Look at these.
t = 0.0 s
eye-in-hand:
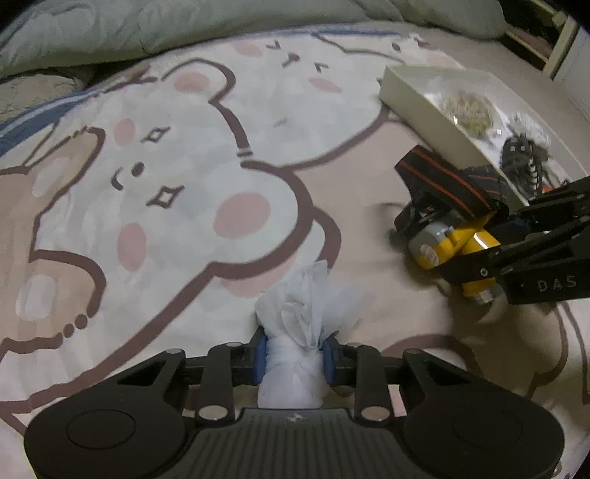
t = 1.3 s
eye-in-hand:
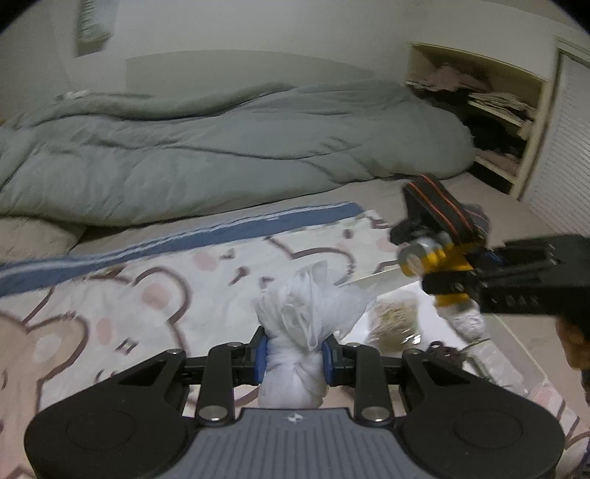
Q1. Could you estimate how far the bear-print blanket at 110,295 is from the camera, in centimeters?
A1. 37.5

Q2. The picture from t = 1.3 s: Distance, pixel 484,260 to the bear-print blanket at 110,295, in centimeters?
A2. 49.3

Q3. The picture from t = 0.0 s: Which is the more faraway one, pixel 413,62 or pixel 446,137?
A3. pixel 413,62

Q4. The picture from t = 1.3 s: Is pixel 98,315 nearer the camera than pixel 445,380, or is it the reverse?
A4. pixel 445,380

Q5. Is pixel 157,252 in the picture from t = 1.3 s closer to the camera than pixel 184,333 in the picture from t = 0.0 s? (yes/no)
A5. no

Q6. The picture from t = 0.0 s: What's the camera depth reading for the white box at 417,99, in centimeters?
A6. 23.7

